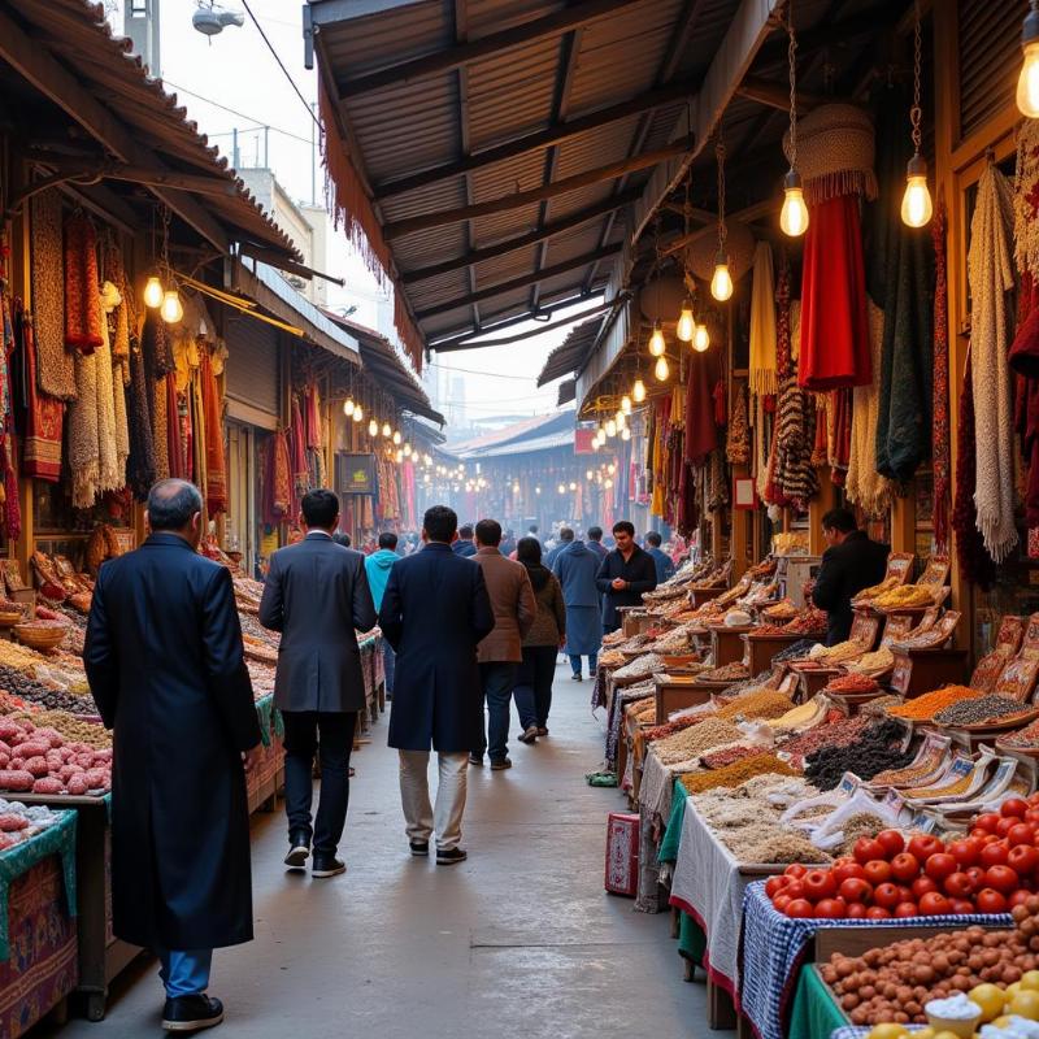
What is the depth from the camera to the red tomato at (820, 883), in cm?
350.8
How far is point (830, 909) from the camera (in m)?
3.377
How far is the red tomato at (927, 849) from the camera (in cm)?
365.4
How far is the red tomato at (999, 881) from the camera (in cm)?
337.5
